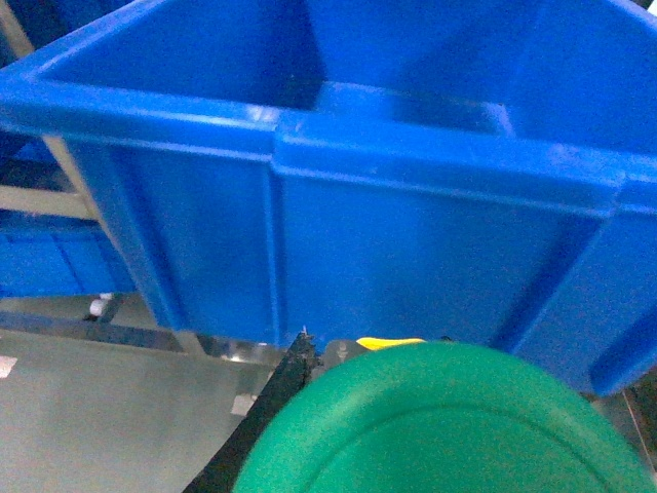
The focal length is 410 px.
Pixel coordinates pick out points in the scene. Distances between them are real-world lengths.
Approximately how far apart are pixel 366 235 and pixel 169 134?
3.57 inches

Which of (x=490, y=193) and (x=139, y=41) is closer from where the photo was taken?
(x=490, y=193)

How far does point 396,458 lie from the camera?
65mm

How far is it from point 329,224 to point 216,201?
0.170 feet

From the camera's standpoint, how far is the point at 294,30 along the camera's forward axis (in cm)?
54.5

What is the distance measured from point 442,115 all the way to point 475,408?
544 mm

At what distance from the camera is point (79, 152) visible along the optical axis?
17.7cm

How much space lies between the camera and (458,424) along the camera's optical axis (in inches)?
2.69

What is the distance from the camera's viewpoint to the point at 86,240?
0.713m

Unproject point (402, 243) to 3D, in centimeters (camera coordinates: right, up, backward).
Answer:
(3.0, 0.5, -18.6)

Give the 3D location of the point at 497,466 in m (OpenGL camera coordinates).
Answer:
(0.025, -0.033, -0.064)

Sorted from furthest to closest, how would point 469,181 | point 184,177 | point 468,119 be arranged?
point 468,119, point 184,177, point 469,181

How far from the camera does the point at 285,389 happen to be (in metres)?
0.086

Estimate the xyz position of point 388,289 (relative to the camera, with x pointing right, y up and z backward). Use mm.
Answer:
(27, -18, -213)

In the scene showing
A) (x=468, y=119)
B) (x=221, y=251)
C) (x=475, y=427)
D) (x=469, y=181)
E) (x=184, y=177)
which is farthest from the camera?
(x=468, y=119)

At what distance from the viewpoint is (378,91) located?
1.934 ft

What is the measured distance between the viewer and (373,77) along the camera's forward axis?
1.935 ft

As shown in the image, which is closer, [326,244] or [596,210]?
[596,210]

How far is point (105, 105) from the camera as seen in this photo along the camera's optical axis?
154 millimetres

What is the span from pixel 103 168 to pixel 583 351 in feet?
0.874

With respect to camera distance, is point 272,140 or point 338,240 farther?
point 338,240

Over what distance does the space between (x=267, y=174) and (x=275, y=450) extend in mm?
119

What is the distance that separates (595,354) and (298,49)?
0.523 m
